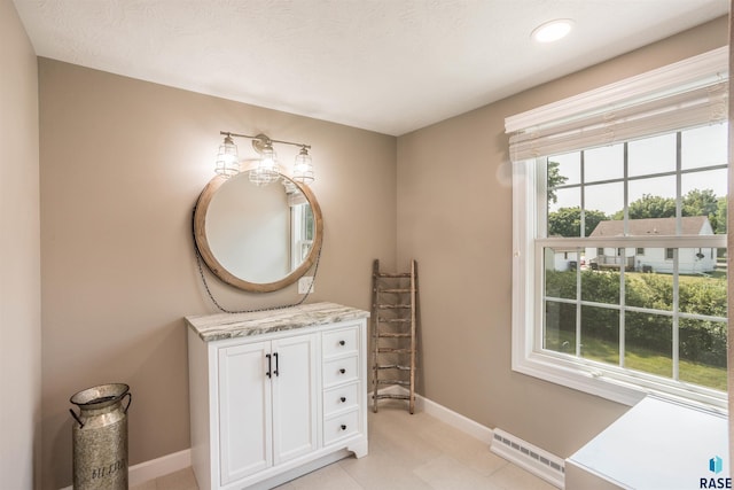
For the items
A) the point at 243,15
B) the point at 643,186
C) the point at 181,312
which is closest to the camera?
the point at 243,15

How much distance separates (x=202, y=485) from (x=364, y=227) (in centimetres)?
209

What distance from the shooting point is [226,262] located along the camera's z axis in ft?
7.72

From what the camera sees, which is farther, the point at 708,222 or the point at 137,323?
the point at 137,323

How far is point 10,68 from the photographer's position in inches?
53.9

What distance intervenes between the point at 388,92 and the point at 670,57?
4.83ft

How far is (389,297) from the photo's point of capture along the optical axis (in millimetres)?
3227

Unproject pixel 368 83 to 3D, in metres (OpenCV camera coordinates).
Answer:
(0.01, -1.01, 2.18)

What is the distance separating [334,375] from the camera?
2270 mm

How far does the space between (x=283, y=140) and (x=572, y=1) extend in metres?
1.91

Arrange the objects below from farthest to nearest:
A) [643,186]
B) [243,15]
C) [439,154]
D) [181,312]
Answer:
1. [439,154]
2. [181,312]
3. [643,186]
4. [243,15]

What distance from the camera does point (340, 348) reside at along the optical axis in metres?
2.29

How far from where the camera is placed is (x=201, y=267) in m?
2.30

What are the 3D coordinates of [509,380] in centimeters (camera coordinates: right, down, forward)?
(97, 92, 236)

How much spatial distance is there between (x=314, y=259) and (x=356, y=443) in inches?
52.5

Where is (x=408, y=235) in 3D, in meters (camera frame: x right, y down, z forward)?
(0.38, -0.08, 3.17)

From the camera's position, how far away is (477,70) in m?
2.01

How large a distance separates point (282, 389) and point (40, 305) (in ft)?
4.46

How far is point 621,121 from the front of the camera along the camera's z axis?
5.97 ft

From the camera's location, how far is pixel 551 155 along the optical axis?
2.14 metres

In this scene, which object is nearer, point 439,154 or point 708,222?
point 708,222

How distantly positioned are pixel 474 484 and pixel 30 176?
9.45 ft

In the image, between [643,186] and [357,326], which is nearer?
[643,186]
